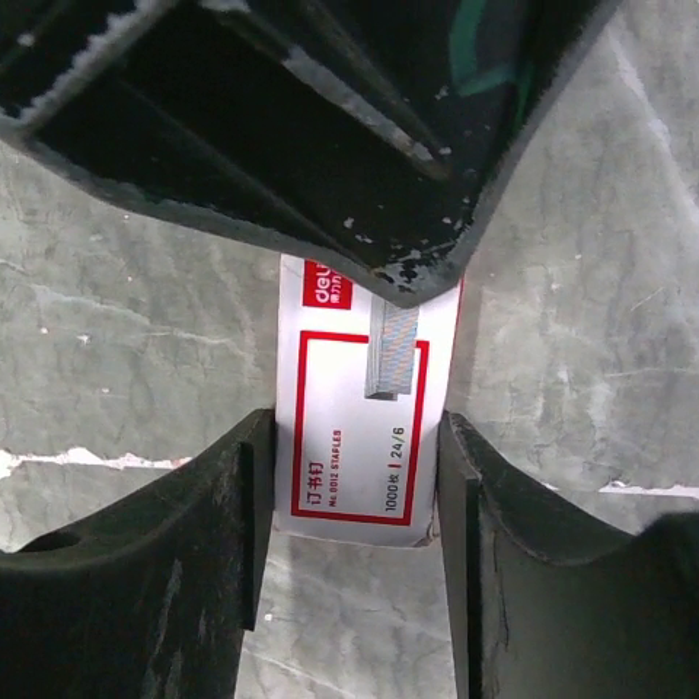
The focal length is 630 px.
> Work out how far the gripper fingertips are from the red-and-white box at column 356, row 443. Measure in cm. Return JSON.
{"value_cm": 0.6}
